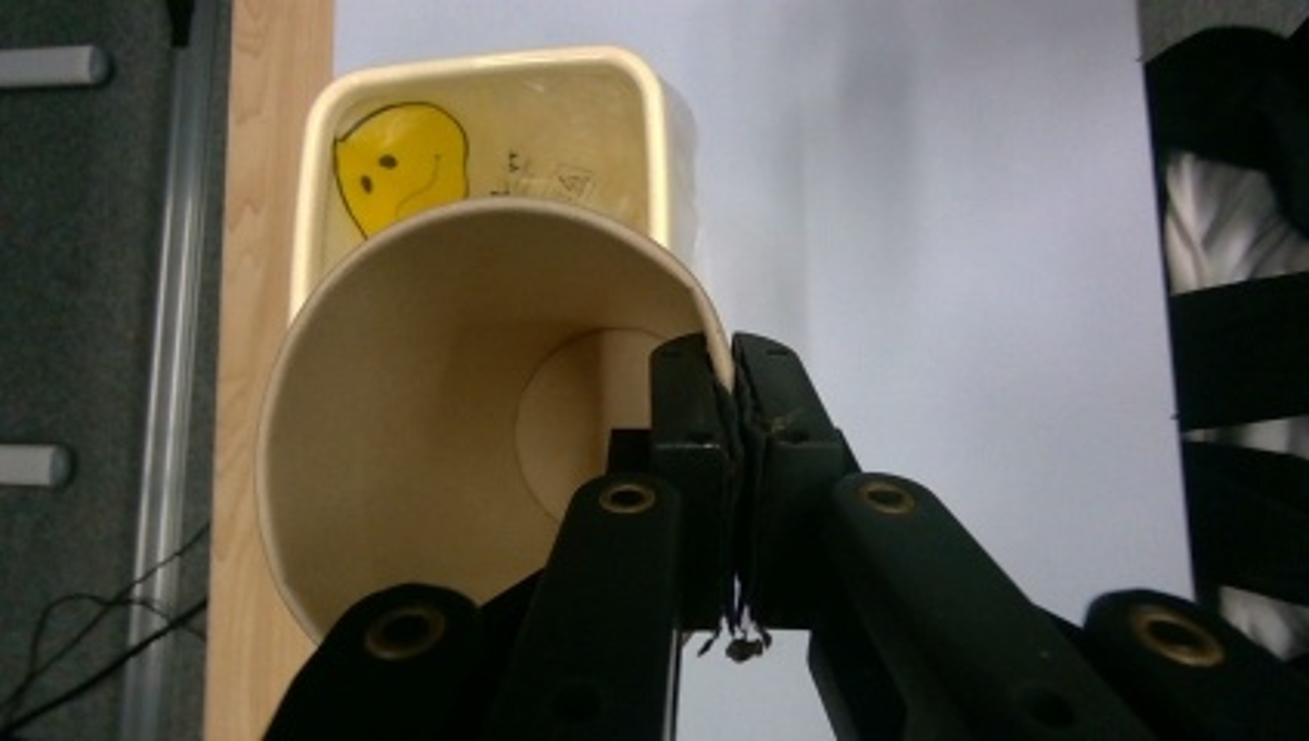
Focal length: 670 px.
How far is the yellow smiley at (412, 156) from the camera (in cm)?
31.2
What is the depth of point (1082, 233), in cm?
37.0
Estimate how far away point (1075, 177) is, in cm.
37.3
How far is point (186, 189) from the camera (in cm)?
124.2
